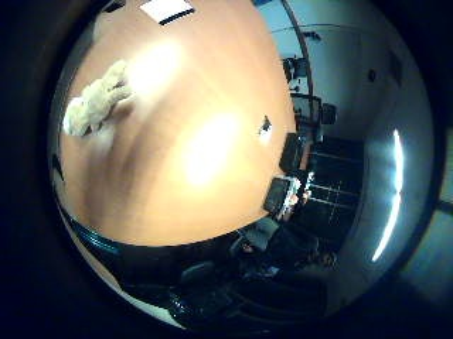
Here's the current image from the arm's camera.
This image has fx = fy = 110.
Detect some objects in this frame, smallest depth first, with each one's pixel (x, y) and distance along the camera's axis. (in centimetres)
black office chair: [279, 187]; 88.8 cm
black office chair: [295, 144]; 101.5 cm

